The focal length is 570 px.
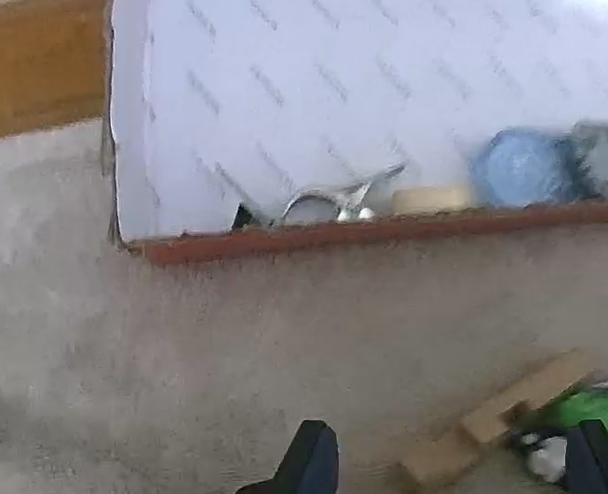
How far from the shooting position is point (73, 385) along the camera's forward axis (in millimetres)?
172

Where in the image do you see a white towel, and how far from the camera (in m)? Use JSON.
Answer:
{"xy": [18, 332], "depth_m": 0.189}

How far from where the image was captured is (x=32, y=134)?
25.5 centimetres

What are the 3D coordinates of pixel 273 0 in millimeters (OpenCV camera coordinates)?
(-18, -105, 232)

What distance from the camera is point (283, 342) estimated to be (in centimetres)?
18.3

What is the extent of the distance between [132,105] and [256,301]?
0.08 metres

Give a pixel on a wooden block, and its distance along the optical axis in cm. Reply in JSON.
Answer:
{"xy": [489, 421], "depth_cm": 15.1}

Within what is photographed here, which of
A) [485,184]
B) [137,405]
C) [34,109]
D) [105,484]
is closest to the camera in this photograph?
[105,484]

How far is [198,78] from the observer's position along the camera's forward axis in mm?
225

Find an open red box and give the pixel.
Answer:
(437, 229)

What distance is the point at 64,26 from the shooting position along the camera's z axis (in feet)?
0.76

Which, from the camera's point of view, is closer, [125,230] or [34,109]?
[125,230]

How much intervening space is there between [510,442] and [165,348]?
112 millimetres

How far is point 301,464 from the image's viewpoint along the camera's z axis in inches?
3.89

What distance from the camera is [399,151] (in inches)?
8.94

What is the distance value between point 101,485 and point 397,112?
17.6 centimetres

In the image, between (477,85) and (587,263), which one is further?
(477,85)

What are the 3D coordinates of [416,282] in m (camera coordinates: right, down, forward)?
(0.040, 0.013, 0.200)

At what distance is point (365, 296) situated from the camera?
0.641 feet

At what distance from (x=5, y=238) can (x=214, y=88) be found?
11.1 centimetres
